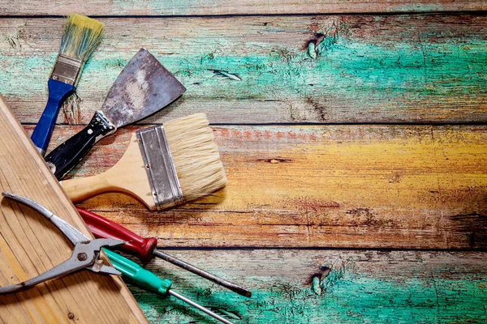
**Question:** what is distance of the wooden brush handle at (115, 179) to the camera
In cm, please. Just the number.
**Answer:** 88.4

**Question:** How far away does the metal ferrule of wide brush at (159, 167) sit from the point where this was shot? In cm, please. Just the number.
**Answer:** 88.1

**Question:** What distance separates the thick bristle of wide brush at (195, 155) from the camera? In cm, please. Just the number.
**Answer:** 88.9

**Question:** At what distance from the camera does the putty knife appear? In cm, please. Just the number.
**Answer:** 91.9

